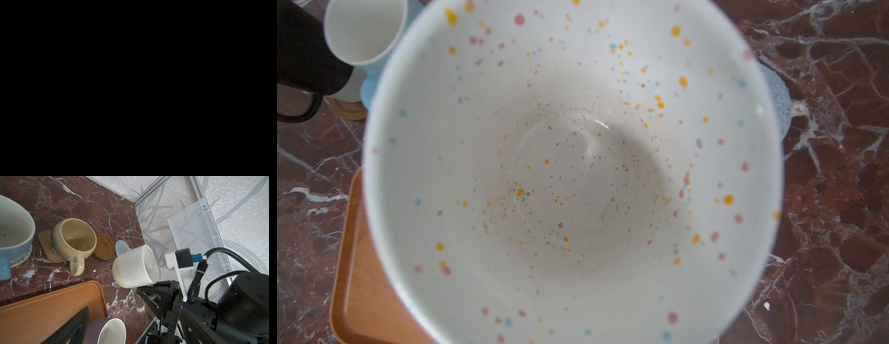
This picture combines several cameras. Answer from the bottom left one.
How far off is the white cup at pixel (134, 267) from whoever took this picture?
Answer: About 198mm from the camera.
